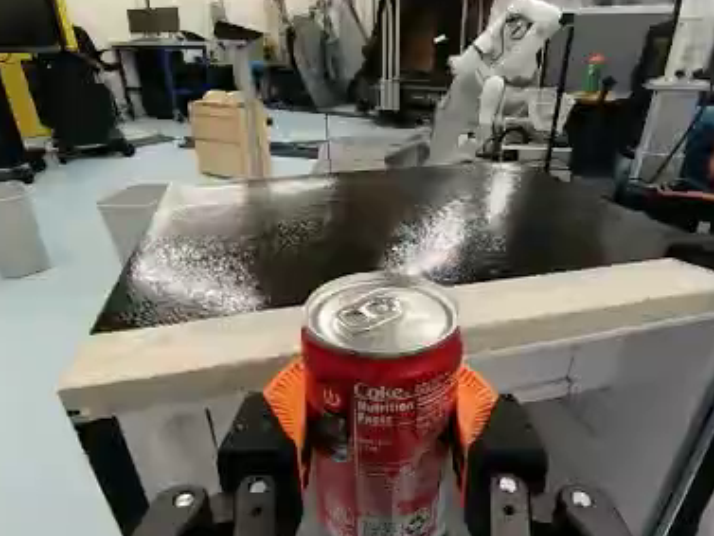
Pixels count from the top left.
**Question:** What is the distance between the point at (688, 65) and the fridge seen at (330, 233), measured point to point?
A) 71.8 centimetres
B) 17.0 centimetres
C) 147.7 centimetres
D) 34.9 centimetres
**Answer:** C) 147.7 centimetres

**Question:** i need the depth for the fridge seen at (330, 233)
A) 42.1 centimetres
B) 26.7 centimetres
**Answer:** A) 42.1 centimetres

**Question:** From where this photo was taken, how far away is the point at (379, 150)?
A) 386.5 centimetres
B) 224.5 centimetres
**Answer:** A) 386.5 centimetres

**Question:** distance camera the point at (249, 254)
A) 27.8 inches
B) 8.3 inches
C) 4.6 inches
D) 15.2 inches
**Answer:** D) 15.2 inches

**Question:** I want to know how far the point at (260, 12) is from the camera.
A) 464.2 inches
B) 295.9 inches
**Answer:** B) 295.9 inches

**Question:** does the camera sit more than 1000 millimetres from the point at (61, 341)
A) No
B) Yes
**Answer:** B) Yes

